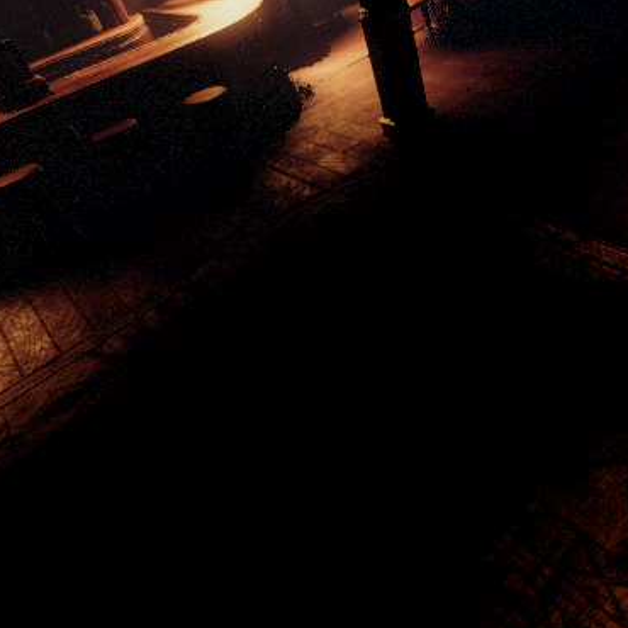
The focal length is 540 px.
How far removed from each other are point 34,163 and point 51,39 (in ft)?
10.3

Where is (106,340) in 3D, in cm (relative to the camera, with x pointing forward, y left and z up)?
(377, 130, -16)

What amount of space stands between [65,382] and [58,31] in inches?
208

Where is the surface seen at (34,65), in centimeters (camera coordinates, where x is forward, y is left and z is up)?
(669, 310, 286)

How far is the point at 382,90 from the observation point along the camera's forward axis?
4.48 meters

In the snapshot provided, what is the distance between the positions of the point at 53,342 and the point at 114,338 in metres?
0.55

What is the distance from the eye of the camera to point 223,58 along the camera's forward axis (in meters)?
5.72

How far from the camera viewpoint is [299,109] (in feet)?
19.9

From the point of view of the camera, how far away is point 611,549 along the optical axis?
179cm

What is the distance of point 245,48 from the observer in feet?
19.3

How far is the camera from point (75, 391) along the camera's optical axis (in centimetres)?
347

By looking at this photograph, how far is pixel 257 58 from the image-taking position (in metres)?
6.05

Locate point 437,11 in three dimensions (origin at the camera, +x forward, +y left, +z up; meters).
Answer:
(7.53, -1.81, 4.41)

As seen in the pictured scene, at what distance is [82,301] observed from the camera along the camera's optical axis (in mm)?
4321

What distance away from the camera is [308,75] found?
6896 mm
